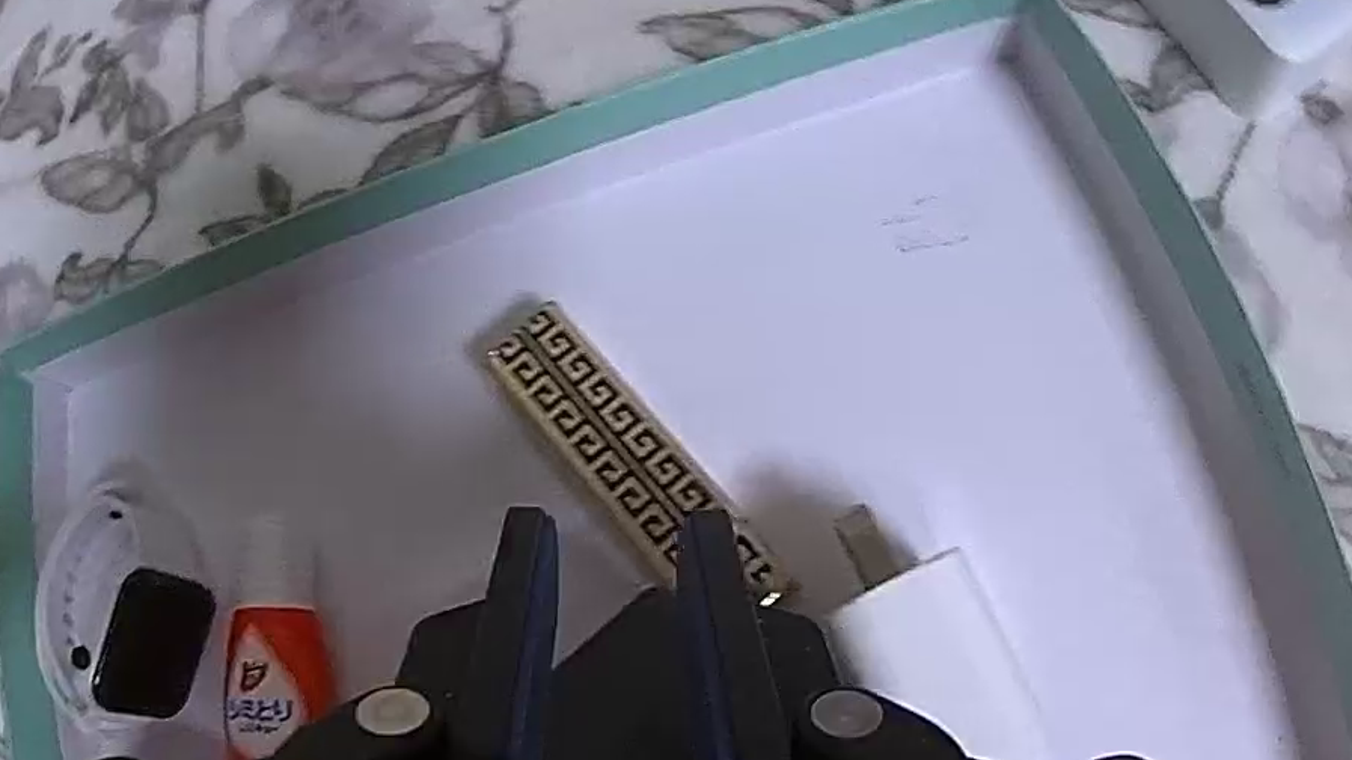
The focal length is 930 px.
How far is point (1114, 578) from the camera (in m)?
0.170
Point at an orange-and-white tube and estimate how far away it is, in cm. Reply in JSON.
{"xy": [273, 664], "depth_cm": 18.0}
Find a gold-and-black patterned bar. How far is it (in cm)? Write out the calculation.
Location: (627, 445)
Opposite edges: (598, 502), (674, 440)
Size in the image = √((674 - 598)² + (502 - 440)²) = 98 px
True size ≈ 2.0 cm
Distance = focal length · true size / size in the image = 930 · 2.0 / 98 = 19.0 cm
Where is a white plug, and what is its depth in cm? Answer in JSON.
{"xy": [921, 588], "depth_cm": 14.0}
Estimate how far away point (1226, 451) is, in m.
0.169
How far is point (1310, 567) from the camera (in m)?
0.143
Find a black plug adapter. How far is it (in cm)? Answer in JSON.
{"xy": [635, 664], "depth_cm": 15.3}
